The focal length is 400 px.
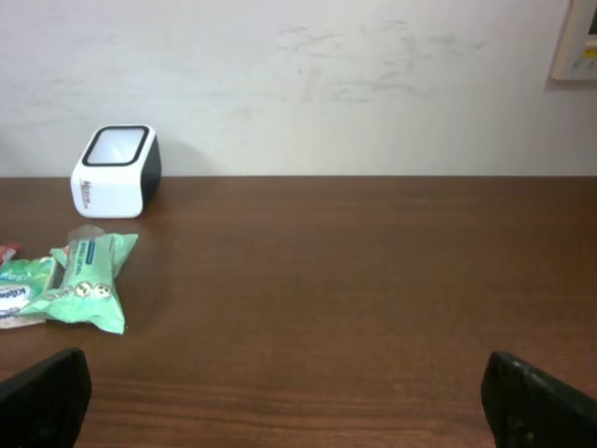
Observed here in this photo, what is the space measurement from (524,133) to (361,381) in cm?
49.9

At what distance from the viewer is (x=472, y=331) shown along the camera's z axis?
344 millimetres

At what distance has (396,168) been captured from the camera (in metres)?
0.639

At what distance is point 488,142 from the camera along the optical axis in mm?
620

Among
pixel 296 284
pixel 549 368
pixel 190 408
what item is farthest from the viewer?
pixel 296 284

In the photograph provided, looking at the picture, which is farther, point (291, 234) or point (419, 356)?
point (291, 234)

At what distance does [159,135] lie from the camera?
0.610 metres

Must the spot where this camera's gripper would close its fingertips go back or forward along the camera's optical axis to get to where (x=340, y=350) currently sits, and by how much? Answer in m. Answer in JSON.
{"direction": "forward", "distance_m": 0.230}

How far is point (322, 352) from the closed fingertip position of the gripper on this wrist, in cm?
23.8

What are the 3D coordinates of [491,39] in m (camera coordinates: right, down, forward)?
(0.261, -0.250, 0.550)

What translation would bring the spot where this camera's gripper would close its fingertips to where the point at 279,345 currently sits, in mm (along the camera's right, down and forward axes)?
(-12, 64, 234)

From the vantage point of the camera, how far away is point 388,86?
1.896ft

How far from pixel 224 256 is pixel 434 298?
219mm

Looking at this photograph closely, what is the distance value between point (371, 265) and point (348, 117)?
0.263 metres

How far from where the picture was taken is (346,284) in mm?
401

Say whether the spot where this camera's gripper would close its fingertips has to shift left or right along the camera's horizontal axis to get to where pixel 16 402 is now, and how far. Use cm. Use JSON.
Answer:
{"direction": "left", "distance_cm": 4.6}

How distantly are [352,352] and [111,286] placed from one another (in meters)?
0.211

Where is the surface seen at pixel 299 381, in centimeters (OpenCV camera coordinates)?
(0.0, 11.6, 29.8)

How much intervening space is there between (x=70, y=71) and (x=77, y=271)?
0.366m

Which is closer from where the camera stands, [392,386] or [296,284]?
[392,386]

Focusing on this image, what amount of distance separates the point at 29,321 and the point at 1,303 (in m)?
0.028

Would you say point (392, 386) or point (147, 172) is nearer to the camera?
point (392, 386)

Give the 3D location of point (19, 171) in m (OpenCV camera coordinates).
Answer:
(-0.457, -0.087, 0.638)

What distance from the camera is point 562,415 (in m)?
0.070

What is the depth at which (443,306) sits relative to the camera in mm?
372

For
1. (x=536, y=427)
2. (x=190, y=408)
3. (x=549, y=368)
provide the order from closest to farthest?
1. (x=536, y=427)
2. (x=190, y=408)
3. (x=549, y=368)

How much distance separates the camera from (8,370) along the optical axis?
11.91 inches
